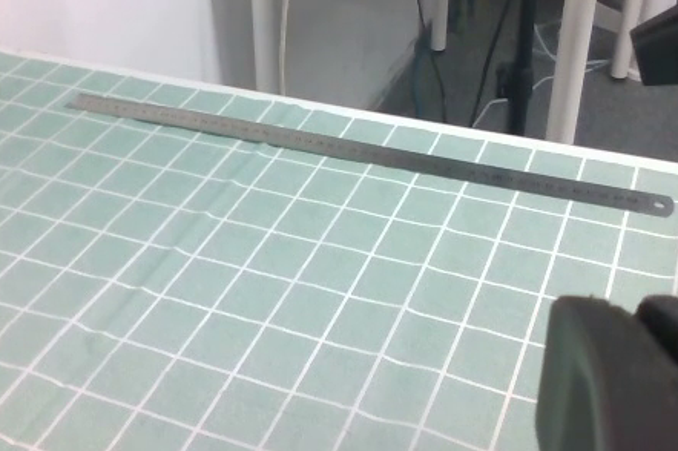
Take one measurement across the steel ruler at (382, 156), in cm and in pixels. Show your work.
Real span ≈ 52.5 cm
Opposite edges: (71, 100), (672, 208)
Span in pixels = √((672 - 71)² + (208 - 100)²) = 611 px
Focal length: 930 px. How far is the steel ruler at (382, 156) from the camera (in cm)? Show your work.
Distance from the camera = focal length · real span / span in pixels = 930 · 52.5 / 611 = 79.9 cm
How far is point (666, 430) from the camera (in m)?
0.079
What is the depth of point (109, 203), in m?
0.733
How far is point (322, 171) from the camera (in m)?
0.757
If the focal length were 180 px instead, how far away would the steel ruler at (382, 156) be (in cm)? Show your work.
Distance from the camera = focal length · real span / span in pixels = 180 · 52.5 / 611 = 15.5 cm
